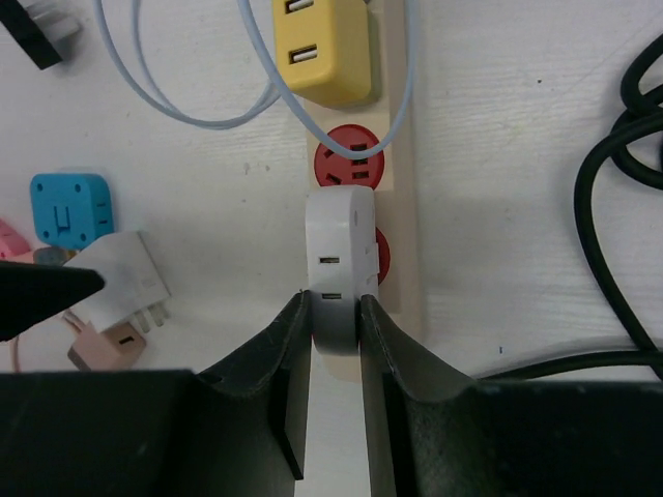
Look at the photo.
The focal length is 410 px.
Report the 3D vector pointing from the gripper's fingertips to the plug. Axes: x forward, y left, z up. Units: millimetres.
[-11, -2, 23]
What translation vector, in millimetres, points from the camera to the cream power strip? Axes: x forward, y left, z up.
[198, -33, -12]
